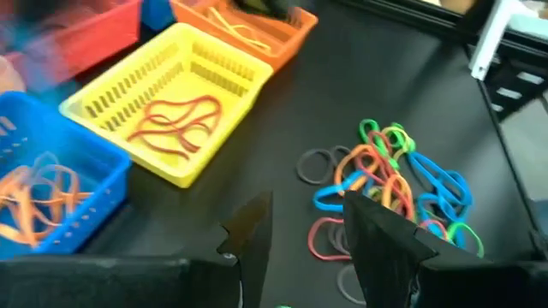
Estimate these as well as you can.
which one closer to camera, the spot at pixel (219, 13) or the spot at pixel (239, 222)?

The spot at pixel (239, 222)

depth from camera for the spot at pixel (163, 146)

Around 26.8 cm

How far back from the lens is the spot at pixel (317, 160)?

Around 30.4 cm

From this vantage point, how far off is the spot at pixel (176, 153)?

Around 26.6 cm

